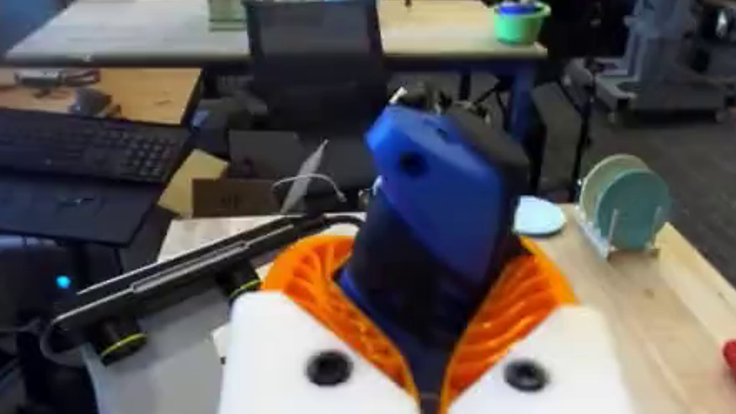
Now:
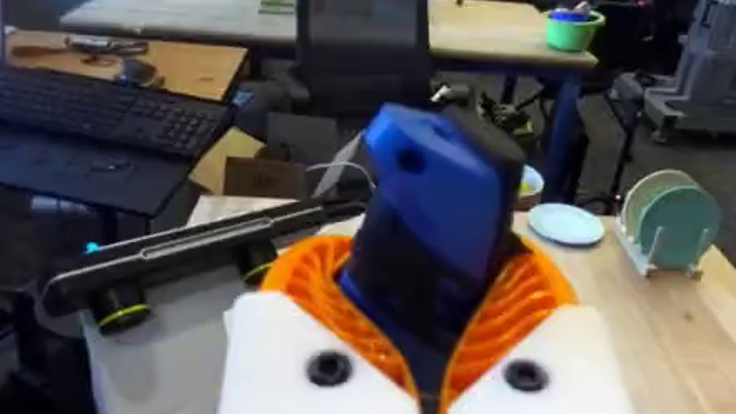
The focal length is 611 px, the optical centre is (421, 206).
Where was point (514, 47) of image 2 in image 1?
[465, 44]
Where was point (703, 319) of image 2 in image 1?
[663, 295]
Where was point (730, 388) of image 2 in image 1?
[691, 356]
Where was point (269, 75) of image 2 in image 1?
[225, 93]
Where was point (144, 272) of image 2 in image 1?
[135, 305]
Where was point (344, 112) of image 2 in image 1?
[305, 124]
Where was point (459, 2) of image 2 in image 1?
[408, 3]
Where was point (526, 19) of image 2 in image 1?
[473, 15]
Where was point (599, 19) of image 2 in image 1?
[545, 9]
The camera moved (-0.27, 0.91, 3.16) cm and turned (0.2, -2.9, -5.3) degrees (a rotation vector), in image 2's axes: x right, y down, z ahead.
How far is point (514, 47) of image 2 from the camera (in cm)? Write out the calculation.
Match in image 1: (465, 44)
Lens distortion: small
Without the rotation = (465, 44) rotated by (-0.2, 2.9, 5.3) degrees = (511, 52)
Disparity in y = 52 − 47 = 5 px, too small to triangulate
Depth ≈ 207.8 cm
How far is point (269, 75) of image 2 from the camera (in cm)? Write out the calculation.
Match in image 1: (225, 93)
Lens distortion: small
Without the rotation = (225, 93) rotated by (-0.2, 2.9, 5.3) degrees = (270, 81)
Disparity in y = 81 − 75 = 6 px, too small to triangulate
Depth ≈ 192.6 cm
